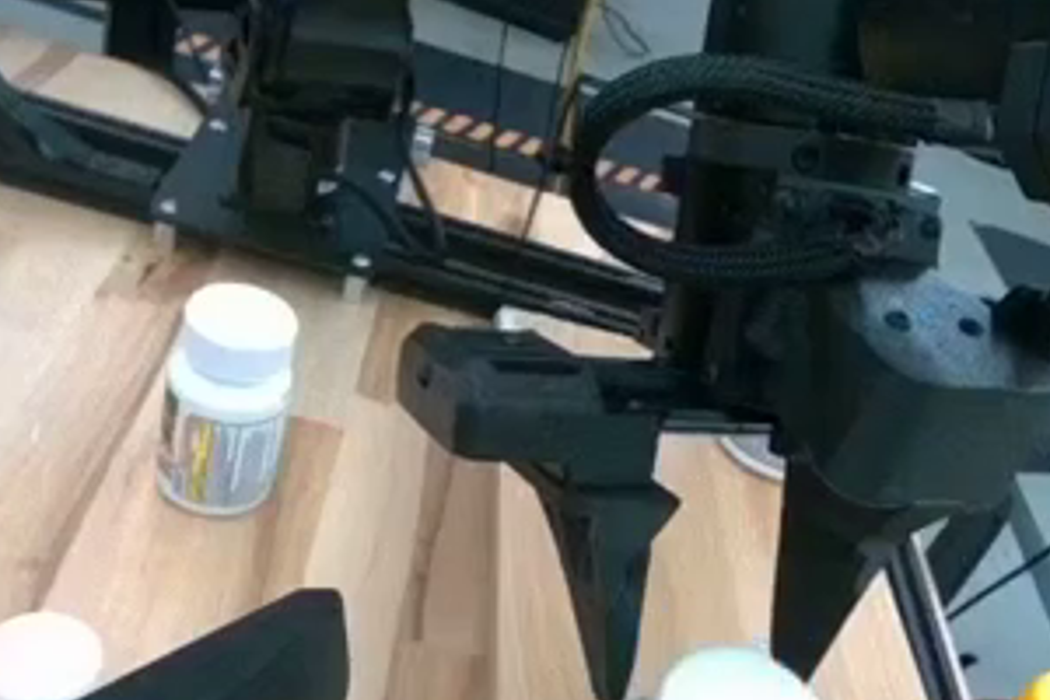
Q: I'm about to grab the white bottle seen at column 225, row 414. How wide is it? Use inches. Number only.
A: 2.0
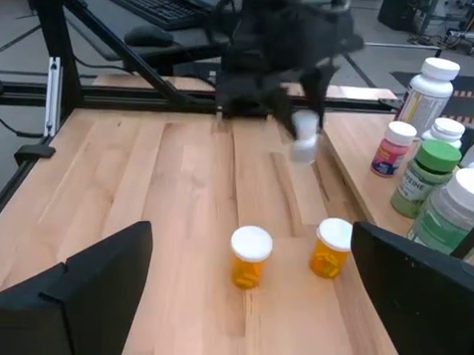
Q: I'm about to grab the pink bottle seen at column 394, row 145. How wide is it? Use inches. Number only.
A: 1.4
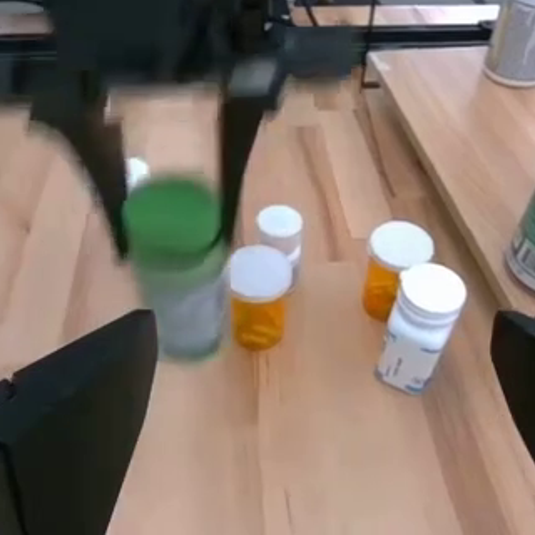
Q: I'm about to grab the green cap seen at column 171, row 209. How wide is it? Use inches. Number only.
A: 1.7
